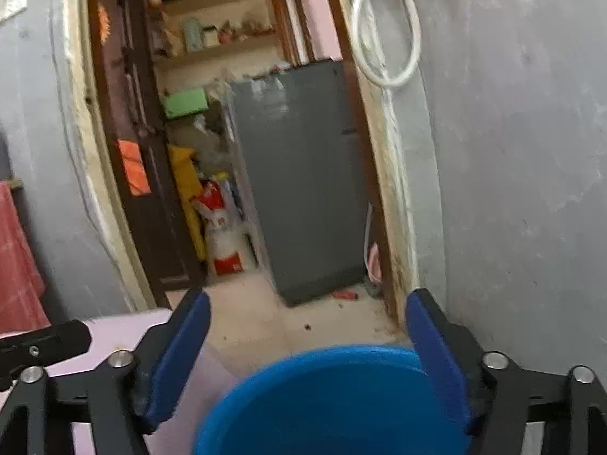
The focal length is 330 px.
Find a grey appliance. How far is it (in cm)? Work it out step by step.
Location: (307, 180)
Edge pixels: (279, 71), (328, 294)
Size in pixels = sqrt((328 - 279)^2 + (294 - 71)^2) = 228 px
Real size ≈ 84.9 cm
Distance from the camera = focal length * real size / size in pixels = 330 * 84.9 / 228 = 122.9 cm
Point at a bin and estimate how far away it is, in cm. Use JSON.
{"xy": [307, 412], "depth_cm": 35.2}
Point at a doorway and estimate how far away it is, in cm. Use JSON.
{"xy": [199, 115], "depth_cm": 167.3}
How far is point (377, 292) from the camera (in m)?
1.18
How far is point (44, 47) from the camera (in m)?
0.58
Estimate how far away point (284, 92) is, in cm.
108.6
